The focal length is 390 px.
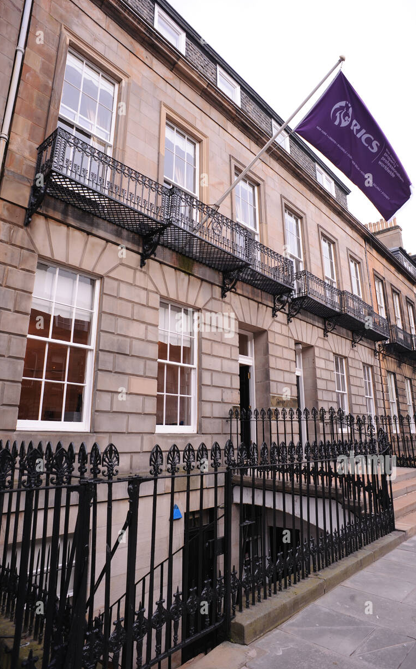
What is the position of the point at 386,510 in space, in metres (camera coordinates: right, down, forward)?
(3.08, 3.05, 6.57)

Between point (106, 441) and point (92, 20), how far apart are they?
926 cm

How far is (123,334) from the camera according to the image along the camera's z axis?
311 inches

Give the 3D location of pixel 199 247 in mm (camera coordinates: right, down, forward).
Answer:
(-204, -2115, 9445)

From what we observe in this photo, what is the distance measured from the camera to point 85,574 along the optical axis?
252 centimetres

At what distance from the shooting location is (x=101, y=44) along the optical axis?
29.7ft

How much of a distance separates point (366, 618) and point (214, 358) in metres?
6.78

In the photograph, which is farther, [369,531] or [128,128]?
[128,128]

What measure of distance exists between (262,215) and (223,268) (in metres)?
3.61

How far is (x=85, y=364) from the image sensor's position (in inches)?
292

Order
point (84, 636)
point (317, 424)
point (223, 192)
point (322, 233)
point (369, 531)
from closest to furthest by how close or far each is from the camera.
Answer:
point (84, 636) → point (369, 531) → point (223, 192) → point (317, 424) → point (322, 233)

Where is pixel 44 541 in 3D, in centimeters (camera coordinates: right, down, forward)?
(-116, 146, 266)

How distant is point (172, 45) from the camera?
34.5 ft

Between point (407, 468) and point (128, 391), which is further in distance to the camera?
point (407, 468)

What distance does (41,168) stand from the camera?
6950mm

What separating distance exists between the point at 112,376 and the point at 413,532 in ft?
20.6

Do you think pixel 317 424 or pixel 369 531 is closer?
pixel 369 531

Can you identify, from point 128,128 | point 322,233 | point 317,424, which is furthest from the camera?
point 322,233

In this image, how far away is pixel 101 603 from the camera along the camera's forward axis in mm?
6115

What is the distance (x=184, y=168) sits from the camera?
10.9m

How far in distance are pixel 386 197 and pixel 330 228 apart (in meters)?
5.67

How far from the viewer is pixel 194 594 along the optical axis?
3352 mm

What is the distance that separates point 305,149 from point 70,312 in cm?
1410
